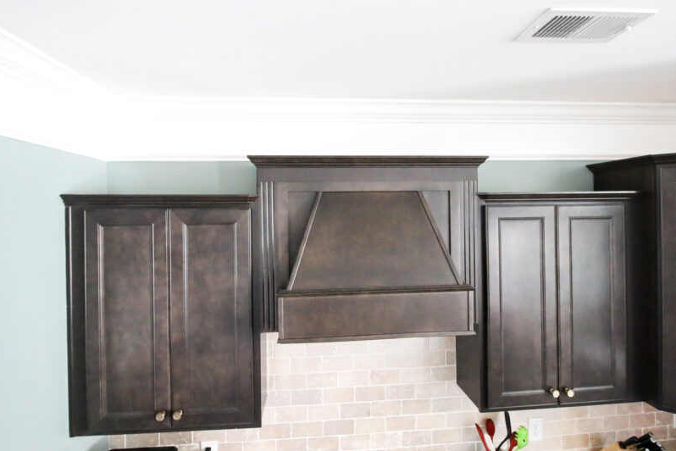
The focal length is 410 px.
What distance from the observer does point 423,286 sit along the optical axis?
1.71 m

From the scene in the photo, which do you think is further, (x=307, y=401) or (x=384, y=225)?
(x=307, y=401)

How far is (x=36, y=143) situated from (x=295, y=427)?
167 cm

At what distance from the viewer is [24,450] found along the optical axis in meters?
1.43

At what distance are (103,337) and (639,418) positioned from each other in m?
2.69

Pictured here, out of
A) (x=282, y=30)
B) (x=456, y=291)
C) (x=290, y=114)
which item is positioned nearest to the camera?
(x=282, y=30)

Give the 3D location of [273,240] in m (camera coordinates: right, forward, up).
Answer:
(-0.27, 1.76, -0.06)

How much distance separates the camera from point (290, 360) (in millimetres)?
2093

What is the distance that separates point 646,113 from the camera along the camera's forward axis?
2116 millimetres

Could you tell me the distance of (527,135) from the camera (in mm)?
2132

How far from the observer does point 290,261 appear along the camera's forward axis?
1.77m

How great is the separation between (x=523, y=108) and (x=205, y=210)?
63.4 inches

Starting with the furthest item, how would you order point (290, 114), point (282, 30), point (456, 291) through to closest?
point (290, 114) → point (456, 291) → point (282, 30)

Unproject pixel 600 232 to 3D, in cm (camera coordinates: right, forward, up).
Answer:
(118, 184, -3)

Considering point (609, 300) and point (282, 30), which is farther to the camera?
point (609, 300)

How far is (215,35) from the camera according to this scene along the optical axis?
1.27m

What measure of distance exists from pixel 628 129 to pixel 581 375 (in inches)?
51.7

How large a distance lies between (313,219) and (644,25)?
1284 mm

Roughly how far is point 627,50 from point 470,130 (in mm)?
789

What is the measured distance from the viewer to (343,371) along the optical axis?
2.12m

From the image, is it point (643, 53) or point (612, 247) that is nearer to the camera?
point (643, 53)

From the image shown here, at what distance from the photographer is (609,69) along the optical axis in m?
1.57

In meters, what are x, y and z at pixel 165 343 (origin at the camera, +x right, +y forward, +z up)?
(-0.69, 1.70, -0.47)
